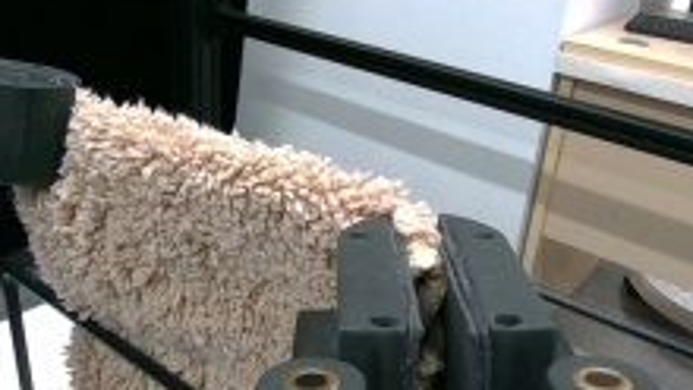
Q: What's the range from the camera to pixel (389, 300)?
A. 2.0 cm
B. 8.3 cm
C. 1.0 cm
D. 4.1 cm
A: B
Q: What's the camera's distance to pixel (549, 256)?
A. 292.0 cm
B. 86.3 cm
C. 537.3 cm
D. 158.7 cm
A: D
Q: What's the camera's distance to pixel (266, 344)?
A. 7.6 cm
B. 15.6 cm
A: B
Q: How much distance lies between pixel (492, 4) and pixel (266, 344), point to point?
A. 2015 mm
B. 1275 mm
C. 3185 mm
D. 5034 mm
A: B
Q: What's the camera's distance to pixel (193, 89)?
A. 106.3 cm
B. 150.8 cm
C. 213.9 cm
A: B
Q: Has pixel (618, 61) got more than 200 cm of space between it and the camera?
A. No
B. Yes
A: A
